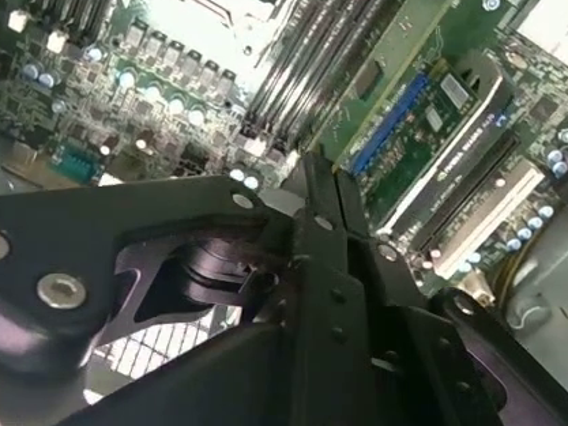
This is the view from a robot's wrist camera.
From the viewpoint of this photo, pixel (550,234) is 32.4 centimetres away.
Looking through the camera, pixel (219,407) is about 7.1 centimetres away.
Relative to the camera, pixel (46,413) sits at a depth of 6.8 centimetres.
